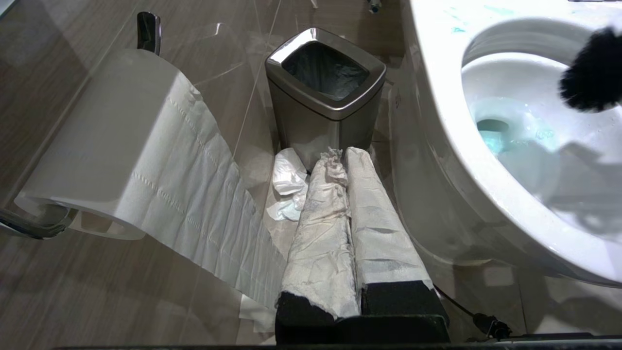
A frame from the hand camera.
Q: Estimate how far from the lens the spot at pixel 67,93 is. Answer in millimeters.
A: 232 mm
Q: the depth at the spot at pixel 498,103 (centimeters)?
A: 62.2 cm
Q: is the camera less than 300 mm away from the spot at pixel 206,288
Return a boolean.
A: False
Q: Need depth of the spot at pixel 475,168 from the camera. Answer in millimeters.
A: 385 mm
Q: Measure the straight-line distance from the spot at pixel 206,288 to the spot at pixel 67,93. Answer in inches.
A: 14.7 in
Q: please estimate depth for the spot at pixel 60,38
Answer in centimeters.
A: 22.2 cm
